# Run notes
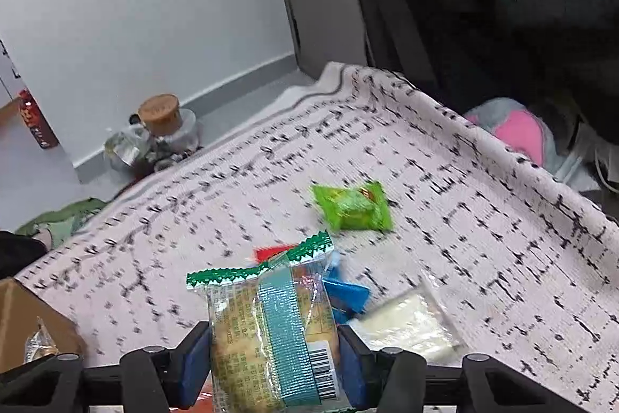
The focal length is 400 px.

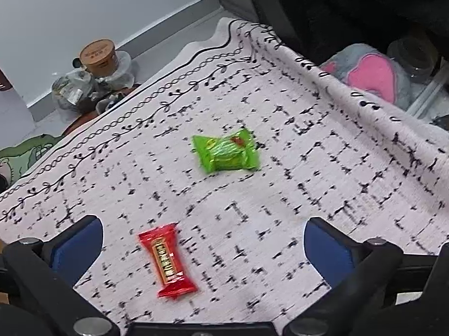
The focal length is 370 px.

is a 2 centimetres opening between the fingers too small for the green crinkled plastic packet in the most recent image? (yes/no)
yes

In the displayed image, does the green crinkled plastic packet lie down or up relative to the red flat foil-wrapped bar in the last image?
up

